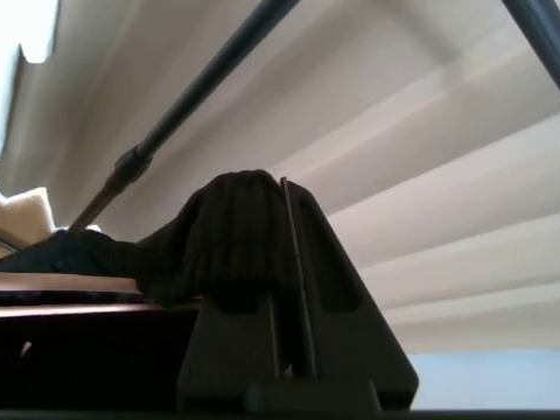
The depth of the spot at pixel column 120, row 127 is 695 millimeters.
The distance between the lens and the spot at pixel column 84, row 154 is 824 millimeters.
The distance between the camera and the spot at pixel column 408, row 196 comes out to 668 millimeters.
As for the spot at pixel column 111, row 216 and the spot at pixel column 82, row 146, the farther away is the spot at pixel column 111, row 216.
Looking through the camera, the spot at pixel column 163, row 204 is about 904 millimeters away.
